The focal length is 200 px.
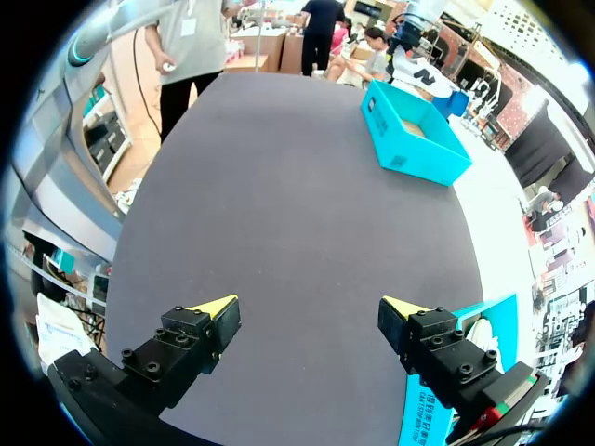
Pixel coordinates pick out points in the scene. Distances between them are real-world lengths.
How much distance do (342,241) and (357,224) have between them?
56 mm

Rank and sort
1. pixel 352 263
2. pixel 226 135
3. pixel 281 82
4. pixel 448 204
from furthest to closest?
pixel 281 82 > pixel 448 204 > pixel 226 135 > pixel 352 263

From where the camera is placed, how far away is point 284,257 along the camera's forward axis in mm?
351

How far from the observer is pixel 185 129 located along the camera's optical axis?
1.486 ft

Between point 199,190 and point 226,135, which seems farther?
point 226,135

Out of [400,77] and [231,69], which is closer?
[400,77]

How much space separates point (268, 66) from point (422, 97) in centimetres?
359.6

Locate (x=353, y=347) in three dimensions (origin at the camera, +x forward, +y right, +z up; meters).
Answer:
(0.299, 0.078, -0.215)

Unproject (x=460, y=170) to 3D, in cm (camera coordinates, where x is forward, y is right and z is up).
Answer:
(47.5, 48.5, 18.8)

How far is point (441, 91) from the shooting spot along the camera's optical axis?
1.511 ft

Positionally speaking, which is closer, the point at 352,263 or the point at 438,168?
the point at 352,263

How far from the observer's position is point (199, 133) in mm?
454

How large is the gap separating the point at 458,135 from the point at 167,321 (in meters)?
4.370

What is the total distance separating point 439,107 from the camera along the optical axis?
249.3 centimetres

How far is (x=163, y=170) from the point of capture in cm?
38.0

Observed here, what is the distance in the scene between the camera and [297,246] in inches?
14.39

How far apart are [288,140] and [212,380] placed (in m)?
0.570

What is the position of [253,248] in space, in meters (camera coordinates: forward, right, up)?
(0.347, -0.104, -0.037)

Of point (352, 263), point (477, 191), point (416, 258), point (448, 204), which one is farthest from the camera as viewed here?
point (477, 191)

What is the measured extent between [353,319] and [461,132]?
454.6 cm

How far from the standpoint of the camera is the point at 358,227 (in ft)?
1.340

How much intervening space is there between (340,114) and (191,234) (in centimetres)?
59.9

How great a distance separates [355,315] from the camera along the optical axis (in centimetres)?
32.7
